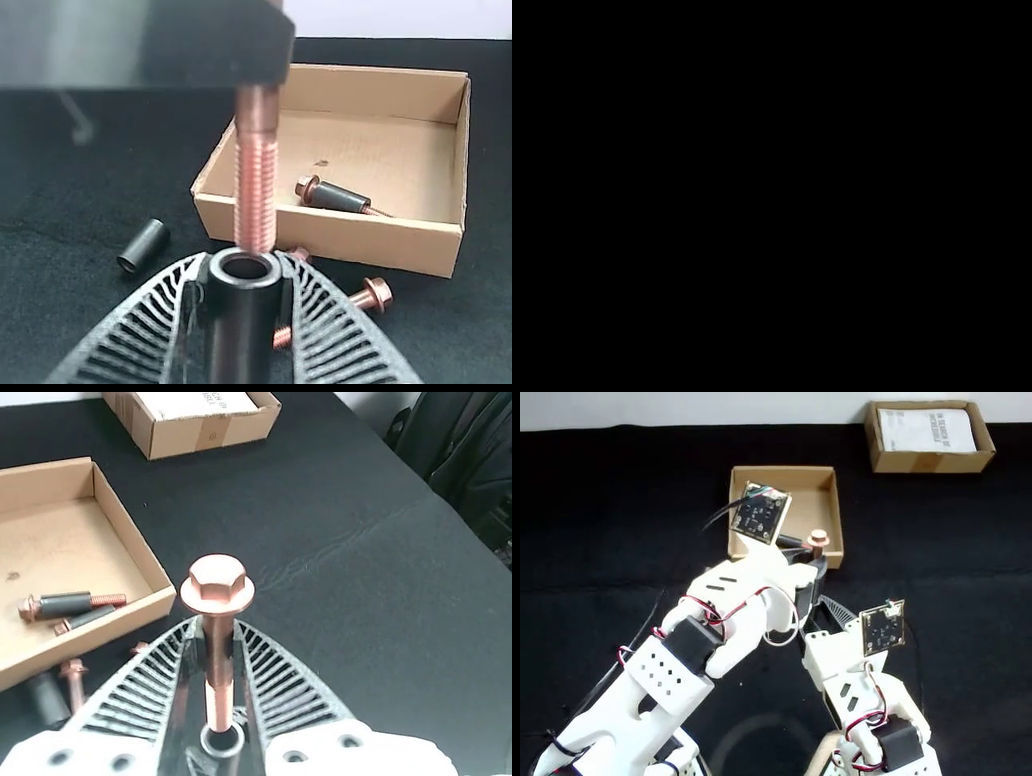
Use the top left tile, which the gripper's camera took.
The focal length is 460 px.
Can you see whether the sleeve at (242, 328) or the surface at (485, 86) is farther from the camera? The surface at (485, 86) is the farther one.
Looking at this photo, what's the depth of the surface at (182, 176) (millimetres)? 392 mm, roughly.
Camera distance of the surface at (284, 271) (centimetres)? The surface at (284, 271) sits about 12.0 cm away.
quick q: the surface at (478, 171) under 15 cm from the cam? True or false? false
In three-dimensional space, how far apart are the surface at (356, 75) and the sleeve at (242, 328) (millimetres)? Estimated: 304 mm.
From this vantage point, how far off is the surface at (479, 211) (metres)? About 0.313 m from the camera.
